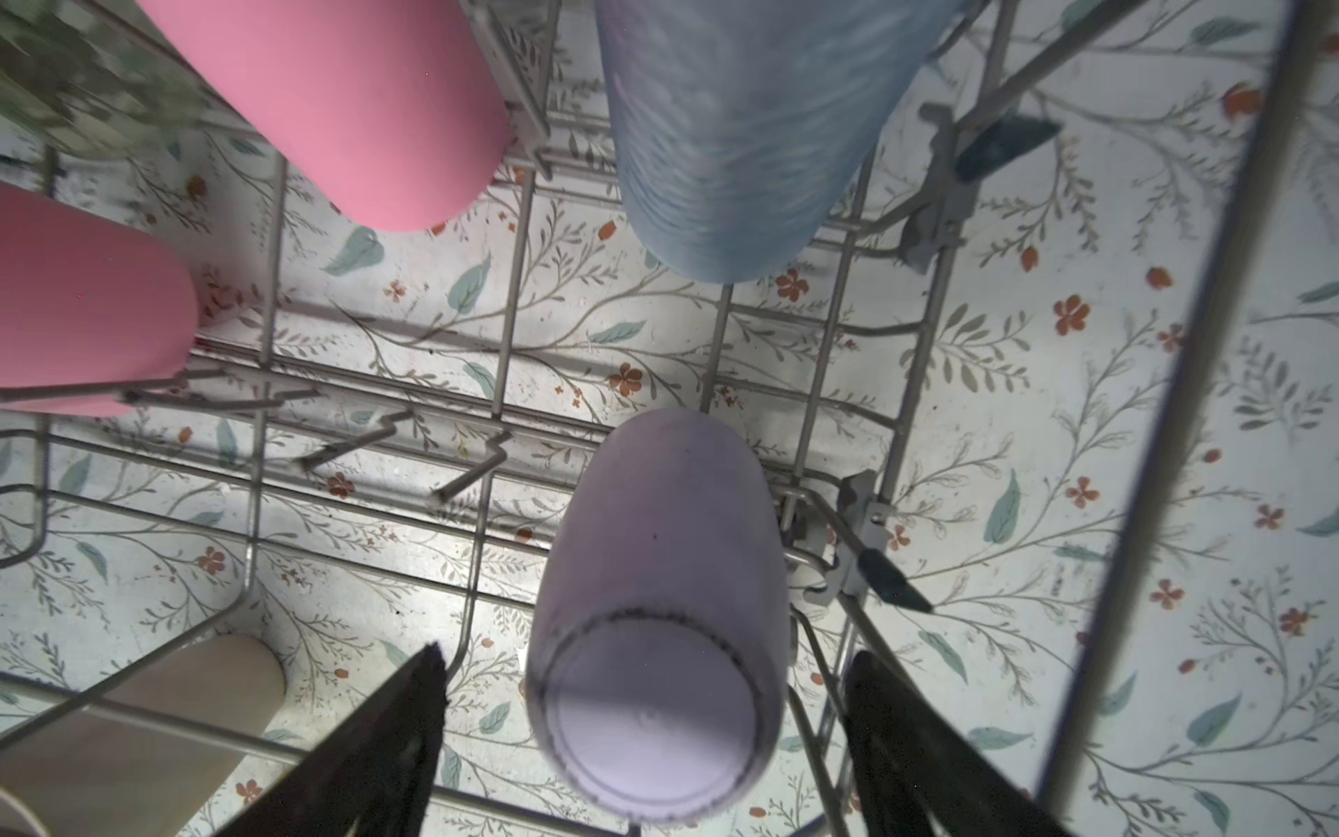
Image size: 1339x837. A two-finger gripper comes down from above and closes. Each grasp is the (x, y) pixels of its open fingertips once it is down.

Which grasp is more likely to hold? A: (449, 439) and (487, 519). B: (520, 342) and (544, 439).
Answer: A

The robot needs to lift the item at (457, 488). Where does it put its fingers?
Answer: [[453, 432], [503, 513]]

